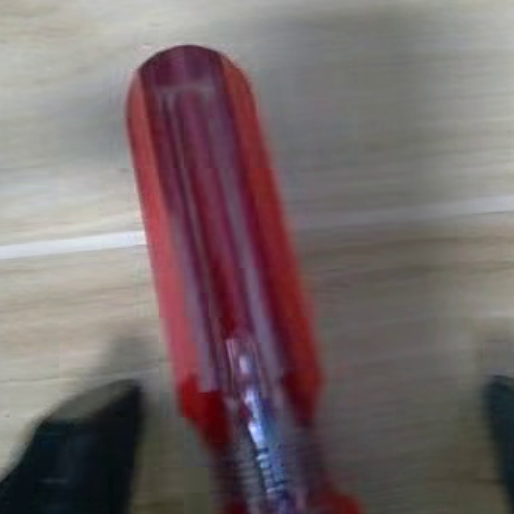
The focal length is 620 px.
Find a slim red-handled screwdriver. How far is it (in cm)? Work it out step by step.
Position in the image: (232, 304)
Edges: (178, 397), (318, 368)
Apparent span = sqrt((318 - 178)^2 + (397 - 368)^2) = 143 px
Real span ≈ 2.3 cm
Depth = focal length * real span / apparent span = 620 * 2.3 / 143 = 10.0 cm
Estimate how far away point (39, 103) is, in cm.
13.1
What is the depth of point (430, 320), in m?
0.112
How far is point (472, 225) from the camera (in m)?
0.117
